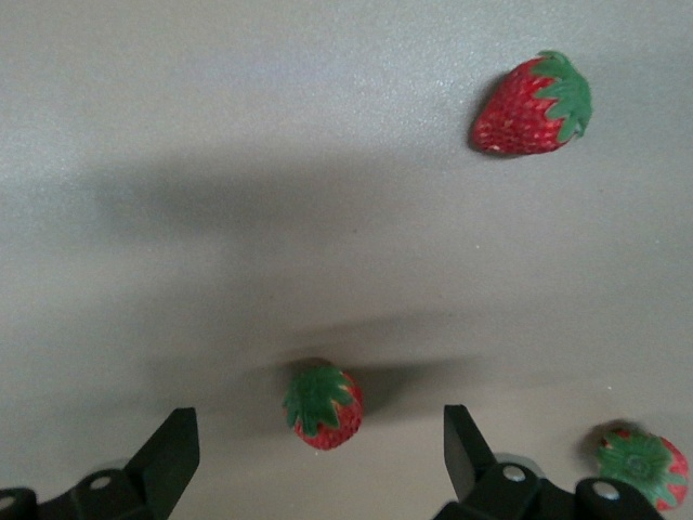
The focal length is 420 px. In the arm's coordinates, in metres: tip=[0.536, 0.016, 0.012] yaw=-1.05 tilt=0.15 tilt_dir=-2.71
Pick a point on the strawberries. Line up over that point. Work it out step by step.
Strawberries: at (324, 405)
Spot straight below the gripper: (321, 414)
Offset right in the image ≈ 0.001 m
Offset up in the image ≈ 0.006 m
Image right, in the arm's axes = (cos(yaw), sin(yaw)) = (cos(-1.05), sin(-1.05)) = (0.498, -0.867)
Image up, in the arm's axes = (-sin(yaw), cos(yaw)) = (0.867, 0.498)
Move = offset right * image right + offset up * image up = 0.001 * (0.498, -0.867) + 0.006 * (0.867, 0.498) = (0.006, 0.002) m
Goal = tip + move = (0.536, 0.016) + (0.006, 0.002) = (0.542, 0.018) m
Length of the move = sqrt(0.006^2 + 0.002^2) = 0.006 m
Lined up already (within 0.02 m)? 0.006 < 0.02, so yes
